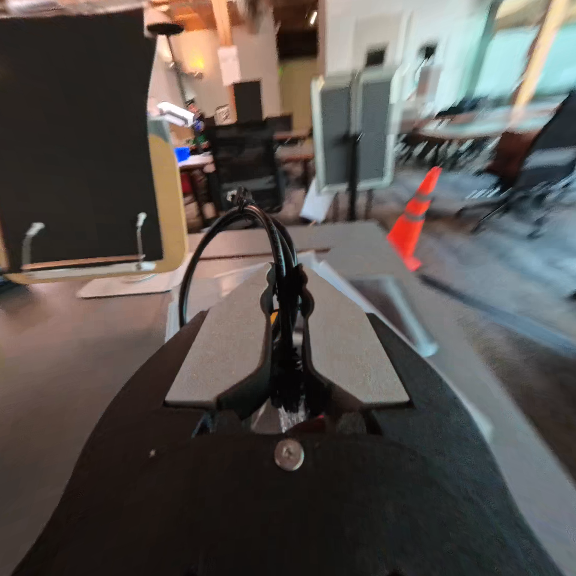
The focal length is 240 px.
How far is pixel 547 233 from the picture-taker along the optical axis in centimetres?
202.6

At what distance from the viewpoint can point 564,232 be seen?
2.014 m

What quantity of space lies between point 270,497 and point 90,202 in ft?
1.771

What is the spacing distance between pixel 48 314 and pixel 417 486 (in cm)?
66.3

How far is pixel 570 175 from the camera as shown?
188.7cm

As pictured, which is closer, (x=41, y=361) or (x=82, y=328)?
(x=41, y=361)

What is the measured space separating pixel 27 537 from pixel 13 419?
0.519 feet

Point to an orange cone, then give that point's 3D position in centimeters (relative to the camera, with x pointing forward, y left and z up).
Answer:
[414, 218], at (147.3, -77.3, 42.5)

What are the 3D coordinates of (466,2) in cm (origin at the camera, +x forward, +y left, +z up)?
(461.5, -341.7, 545.7)

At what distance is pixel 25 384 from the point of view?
34.7 cm

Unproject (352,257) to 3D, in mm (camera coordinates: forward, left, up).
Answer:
(549, -147, 68)

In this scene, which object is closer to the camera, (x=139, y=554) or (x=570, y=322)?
(x=139, y=554)

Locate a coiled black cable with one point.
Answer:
(274, 224)

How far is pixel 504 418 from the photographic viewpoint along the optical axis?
0.828ft

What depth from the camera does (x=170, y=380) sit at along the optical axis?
0.069 metres

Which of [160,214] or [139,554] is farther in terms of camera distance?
[160,214]

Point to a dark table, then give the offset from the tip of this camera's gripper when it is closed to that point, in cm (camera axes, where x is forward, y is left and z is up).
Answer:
(62,343), offset (25.8, 38.2, -10.8)

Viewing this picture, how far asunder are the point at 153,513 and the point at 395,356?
0.228 feet

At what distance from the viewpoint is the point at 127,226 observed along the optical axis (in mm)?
422

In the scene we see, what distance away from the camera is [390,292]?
43.1 cm
